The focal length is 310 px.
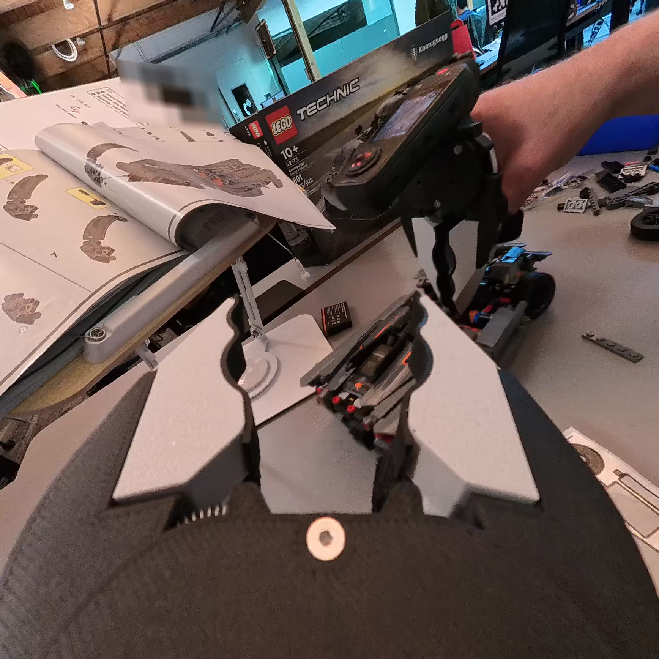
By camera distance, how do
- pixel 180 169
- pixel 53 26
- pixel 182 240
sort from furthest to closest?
pixel 53 26 → pixel 180 169 → pixel 182 240

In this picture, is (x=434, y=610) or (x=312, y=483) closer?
(x=434, y=610)

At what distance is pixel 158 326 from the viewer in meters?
0.269

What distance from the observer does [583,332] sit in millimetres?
269

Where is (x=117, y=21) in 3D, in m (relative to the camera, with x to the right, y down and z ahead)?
(-3.170, -4.628, 4.521)

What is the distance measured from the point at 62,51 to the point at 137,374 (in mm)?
6720

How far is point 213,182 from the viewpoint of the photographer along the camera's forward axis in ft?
1.085

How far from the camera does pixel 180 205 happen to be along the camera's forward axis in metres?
0.249

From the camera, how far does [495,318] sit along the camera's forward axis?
10.37 inches

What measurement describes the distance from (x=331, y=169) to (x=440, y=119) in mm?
357

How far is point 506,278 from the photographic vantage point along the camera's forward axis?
28.1 cm

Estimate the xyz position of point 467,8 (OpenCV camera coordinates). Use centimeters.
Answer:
(177.5, -411.8, 387.9)

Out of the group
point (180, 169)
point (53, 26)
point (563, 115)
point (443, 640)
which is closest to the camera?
point (443, 640)

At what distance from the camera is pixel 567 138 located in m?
0.218

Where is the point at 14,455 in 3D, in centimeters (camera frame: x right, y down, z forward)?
(-231.2, 92.3, 225.1)

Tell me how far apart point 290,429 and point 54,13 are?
6.725 m

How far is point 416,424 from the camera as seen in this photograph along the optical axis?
7.3 centimetres

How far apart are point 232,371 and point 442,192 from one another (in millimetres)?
217

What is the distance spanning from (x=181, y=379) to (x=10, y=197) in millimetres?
305

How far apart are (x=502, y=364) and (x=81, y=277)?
34.3cm

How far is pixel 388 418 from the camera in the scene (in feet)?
0.681

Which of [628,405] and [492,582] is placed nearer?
[492,582]

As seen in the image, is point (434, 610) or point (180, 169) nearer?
point (434, 610)
